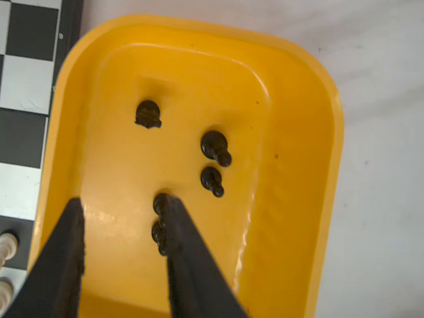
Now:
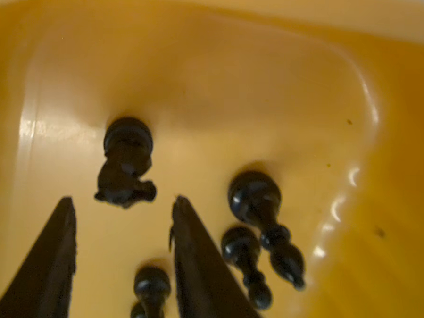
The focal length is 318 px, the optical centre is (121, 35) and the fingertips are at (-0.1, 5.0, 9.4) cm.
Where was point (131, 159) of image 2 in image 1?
[151, 110]
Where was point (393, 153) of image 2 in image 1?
[277, 115]
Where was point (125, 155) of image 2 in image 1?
[147, 108]
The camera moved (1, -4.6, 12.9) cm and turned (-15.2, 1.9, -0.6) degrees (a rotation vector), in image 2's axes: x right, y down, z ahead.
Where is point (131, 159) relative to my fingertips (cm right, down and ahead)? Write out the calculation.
Same point in image 1: (151, 110)
Lens distortion: small
With the camera's turn undone = (151, 110) rotated by (15.2, -1.9, 0.6) degrees = (139, 24)
Disparity in y = 24 - 159 = -135 px
Pixels from centre = 24 - 35 = -11 px
Depth = (focal length * move down - pixels from centre * move ahead) / disparity = (318 * (-4.6) - (-11) * 12.9) / (-135) = (-1462.8 - (-141.9)) / (-135) = -1320.9 / (-135) = 9.8 cm
Right of the camera: about 0.3 cm
Down from the camera: about 3.6 cm
Offset = (right, down, depth) - fingertips = (0.3, 3.6, 9.8) - (-0.1, 5.0, 9.4) = (0.4, -1.4, 0.4) cm
Between the fingers? maybe
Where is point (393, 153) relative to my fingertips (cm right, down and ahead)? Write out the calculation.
Same point in image 1: (277, 115)
Lens distortion: small
With the camera's turn undone = (277, 115) rotated by (15.2, -1.9, 0.6) degrees = (259, 30)
Disparity in x = 259 - 393 = -134 px
Pixels from centre = 259 - 121 = 138 px
Depth = (focal length * move right - pixels from centre * move ahead) / disparity = (318 * 1 - 138 * 12.9) / (-134) = (318 - 1780.2) / (-134) = -1462.2 / (-134) = 10.9 cm
Right of the camera: about 9.4 cm
Down from the camera: about 3.8 cm
Offset = (right, down, depth) - fingertips = (9.4, 3.8, 10.9) - (-0.1, 5.0, 9.4) = (9.5, -1.2, 1.5) cm
Between the fingers? no
